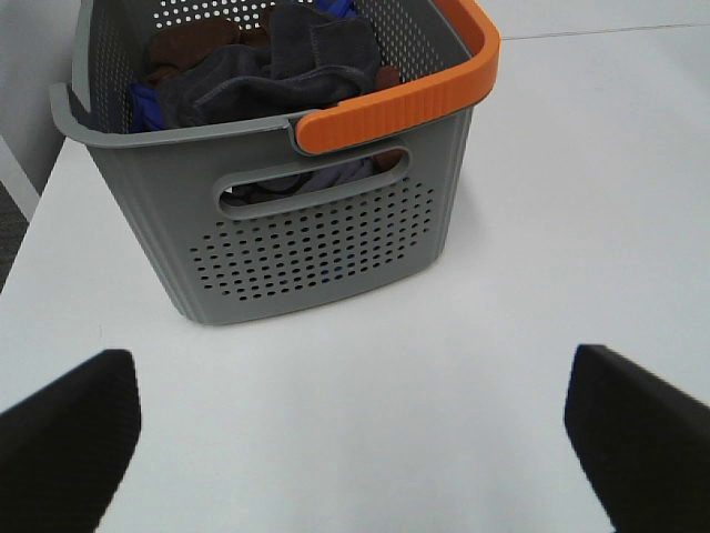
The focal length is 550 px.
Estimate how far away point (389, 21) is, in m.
0.505
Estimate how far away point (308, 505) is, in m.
0.339
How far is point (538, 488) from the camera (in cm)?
34.2
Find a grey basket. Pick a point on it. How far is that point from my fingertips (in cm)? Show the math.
Where the fingertips would meet: at (352, 386), depth ≈ 12.1 cm
Grey basket: at (230, 265), depth ≈ 36.8 cm
Forward = object depth − fingertip depth = 36.8 − 12.1 = 24.7 cm
Right of the fingertips ≈ -8.2 cm
Down from the fingertips ≈ -1.6 cm
Straight-line distance = √(forward² + right² + down²) = √(24.7² + (-8.2)² + (-1.6)²) = 26.1 cm
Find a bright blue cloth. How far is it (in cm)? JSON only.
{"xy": [146, 108], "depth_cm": 50.1}
